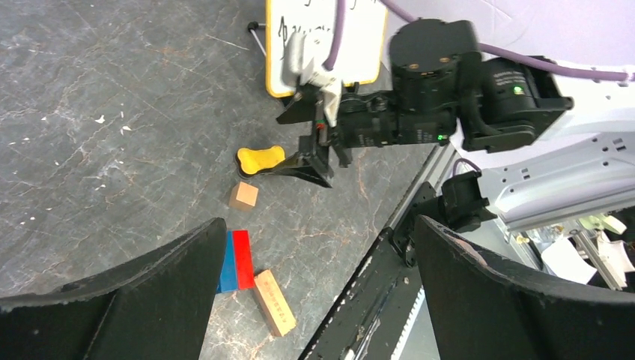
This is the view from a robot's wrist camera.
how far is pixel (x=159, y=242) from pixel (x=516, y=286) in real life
343 millimeters
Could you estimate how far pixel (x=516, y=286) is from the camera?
71 millimeters
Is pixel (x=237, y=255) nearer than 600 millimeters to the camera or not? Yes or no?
yes
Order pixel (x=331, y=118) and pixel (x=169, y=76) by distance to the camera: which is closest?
pixel (x=331, y=118)
